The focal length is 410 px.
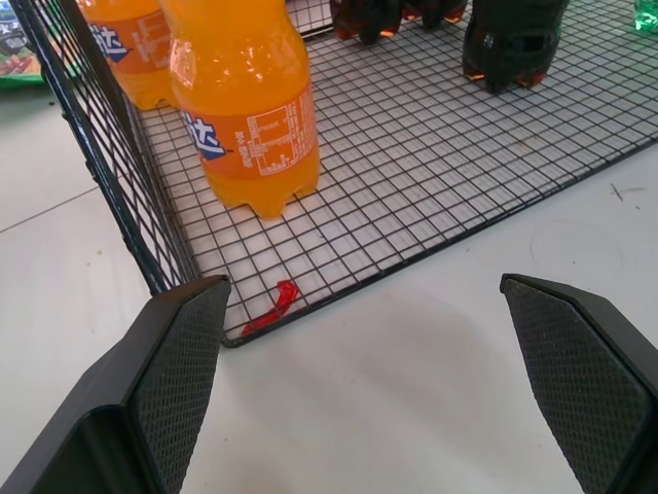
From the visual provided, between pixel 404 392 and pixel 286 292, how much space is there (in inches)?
2.70

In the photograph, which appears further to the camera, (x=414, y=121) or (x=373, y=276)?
(x=414, y=121)

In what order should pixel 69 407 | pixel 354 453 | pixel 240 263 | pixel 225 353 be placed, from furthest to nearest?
pixel 240 263, pixel 225 353, pixel 354 453, pixel 69 407

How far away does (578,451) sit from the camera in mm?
73

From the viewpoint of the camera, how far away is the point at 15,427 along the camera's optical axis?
15.8cm

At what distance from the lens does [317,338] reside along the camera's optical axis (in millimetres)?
171

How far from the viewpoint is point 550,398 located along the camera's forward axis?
0.083m

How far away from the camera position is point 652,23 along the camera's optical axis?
30.9 centimetres

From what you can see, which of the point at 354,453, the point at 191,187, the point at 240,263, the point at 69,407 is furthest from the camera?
the point at 191,187

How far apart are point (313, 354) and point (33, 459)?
0.119 m

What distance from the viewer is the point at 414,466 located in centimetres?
13.4

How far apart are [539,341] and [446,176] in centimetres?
15.5

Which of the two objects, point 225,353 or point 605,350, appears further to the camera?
point 225,353

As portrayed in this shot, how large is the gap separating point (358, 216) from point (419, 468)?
0.404ft

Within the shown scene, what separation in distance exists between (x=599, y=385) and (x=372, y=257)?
13.4 cm

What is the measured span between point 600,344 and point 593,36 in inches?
14.18

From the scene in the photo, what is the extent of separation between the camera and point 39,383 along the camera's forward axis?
0.557ft

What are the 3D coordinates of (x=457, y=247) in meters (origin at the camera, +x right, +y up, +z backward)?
(0.062, 0.001, -0.195)

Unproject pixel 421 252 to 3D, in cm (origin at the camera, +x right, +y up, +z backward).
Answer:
(4.5, -0.2, -19.4)

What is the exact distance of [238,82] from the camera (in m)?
0.164

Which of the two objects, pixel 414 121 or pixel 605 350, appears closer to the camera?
pixel 605 350

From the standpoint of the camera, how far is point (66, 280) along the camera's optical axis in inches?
8.09

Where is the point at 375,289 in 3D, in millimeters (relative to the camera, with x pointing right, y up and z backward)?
(22, -18, -184)
